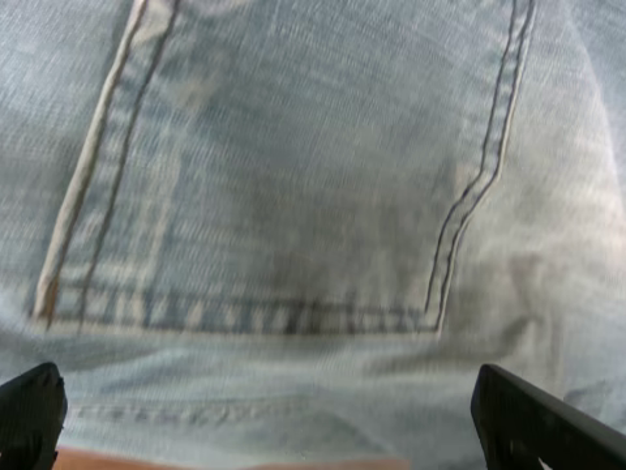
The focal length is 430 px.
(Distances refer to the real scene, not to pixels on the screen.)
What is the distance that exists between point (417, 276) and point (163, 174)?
10.9 cm

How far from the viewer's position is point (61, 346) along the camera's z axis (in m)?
0.13

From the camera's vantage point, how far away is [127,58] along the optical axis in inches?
4.42

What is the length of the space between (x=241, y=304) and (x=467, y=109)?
0.11 meters

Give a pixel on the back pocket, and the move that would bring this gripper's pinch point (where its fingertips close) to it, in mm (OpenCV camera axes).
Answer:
(284, 171), offset (0, -56, 51)

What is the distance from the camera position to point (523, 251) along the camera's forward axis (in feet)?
0.64

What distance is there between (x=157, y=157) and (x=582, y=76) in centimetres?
17.4

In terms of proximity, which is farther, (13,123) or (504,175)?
(504,175)

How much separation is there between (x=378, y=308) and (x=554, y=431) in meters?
0.10

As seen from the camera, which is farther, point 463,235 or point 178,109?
point 463,235

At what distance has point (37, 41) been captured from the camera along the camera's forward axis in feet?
0.34

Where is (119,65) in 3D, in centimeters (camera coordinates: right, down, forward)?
(-5.4, -4.7, 11.2)

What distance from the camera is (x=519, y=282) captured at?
0.20 metres

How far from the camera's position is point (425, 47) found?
0.492 ft

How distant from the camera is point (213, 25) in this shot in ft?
0.39

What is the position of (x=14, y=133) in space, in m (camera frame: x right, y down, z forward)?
(-0.081, -0.028, 0.107)

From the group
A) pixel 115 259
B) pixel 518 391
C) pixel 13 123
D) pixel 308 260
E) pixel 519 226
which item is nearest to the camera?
pixel 518 391

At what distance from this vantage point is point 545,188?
193 millimetres
